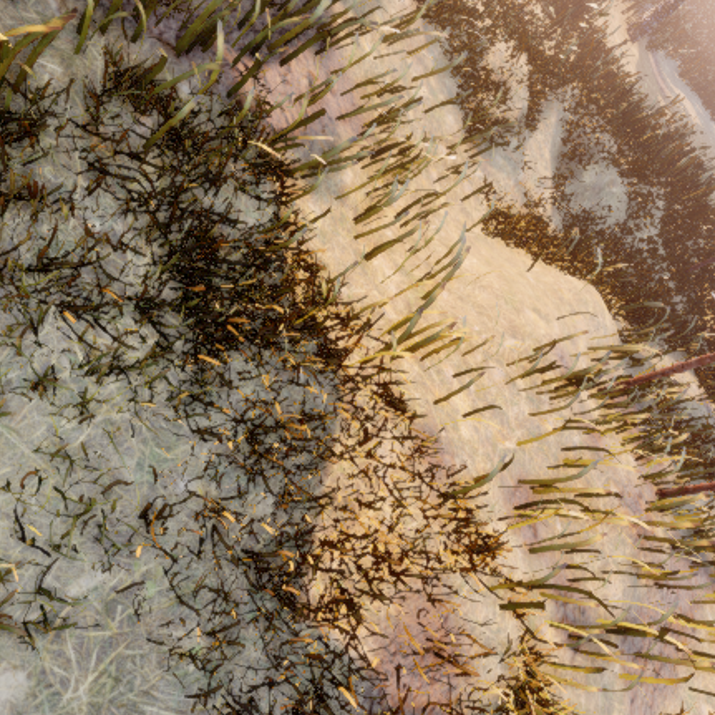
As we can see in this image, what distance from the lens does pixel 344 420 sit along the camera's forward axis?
604 cm

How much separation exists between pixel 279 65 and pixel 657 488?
10.8 meters

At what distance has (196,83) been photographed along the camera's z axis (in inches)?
213

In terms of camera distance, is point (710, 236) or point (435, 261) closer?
point (435, 261)

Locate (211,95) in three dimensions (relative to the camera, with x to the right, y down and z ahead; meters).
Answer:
(-1.55, -2.78, 5.24)

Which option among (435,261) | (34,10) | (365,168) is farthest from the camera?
(435,261)

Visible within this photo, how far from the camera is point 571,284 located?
40.4ft

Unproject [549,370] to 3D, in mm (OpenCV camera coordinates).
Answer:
(3063, 165, 9120)

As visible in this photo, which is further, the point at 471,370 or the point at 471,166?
the point at 471,166

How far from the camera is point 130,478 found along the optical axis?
14.5 ft

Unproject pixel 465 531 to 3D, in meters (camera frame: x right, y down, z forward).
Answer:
(1.19, 1.96, 6.48)

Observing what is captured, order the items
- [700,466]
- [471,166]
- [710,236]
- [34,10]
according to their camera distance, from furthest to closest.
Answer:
[710,236]
[700,466]
[471,166]
[34,10]

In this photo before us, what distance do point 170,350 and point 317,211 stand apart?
352 cm

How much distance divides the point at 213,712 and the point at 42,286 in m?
3.52

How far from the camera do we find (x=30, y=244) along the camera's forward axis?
3.73 m

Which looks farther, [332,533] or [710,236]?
[710,236]

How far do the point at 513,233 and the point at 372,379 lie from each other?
23.4 ft

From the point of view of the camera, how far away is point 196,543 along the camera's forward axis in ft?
15.7

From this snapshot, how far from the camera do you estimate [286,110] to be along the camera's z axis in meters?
6.59

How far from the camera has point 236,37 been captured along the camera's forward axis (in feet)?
19.8

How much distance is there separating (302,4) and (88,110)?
15.1 feet

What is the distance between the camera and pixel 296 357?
5999 mm

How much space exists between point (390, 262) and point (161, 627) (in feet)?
19.0
